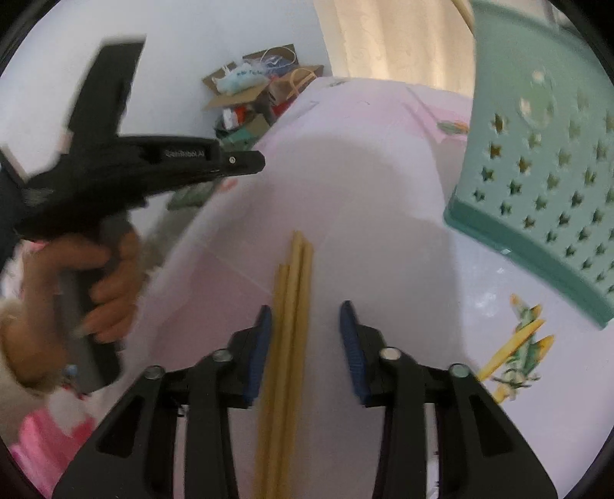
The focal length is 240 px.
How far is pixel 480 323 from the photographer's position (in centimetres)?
10.9

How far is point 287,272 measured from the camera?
6.28 inches

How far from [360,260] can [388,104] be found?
0.238m

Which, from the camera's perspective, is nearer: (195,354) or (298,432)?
(298,432)

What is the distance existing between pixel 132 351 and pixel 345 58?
1497mm

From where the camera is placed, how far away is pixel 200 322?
158 millimetres

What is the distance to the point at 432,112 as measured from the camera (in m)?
0.227

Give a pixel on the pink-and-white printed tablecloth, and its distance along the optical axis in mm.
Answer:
(383, 214), 167 mm

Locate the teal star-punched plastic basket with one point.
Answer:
[544, 161]

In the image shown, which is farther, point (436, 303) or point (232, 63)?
point (232, 63)

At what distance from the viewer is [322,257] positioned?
16.2 cm

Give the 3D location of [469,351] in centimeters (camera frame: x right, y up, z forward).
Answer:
(9.4, -5.6, 10.3)

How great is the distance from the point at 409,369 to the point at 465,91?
139.1 cm

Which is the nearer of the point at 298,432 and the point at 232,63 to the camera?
the point at 298,432

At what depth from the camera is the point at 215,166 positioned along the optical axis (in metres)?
0.137

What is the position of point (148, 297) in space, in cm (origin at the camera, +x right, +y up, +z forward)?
(-14.7, -4.1, 18.6)

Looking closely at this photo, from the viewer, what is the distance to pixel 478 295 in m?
0.117

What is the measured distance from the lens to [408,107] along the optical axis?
9.53 inches

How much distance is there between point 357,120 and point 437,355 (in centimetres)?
25.8
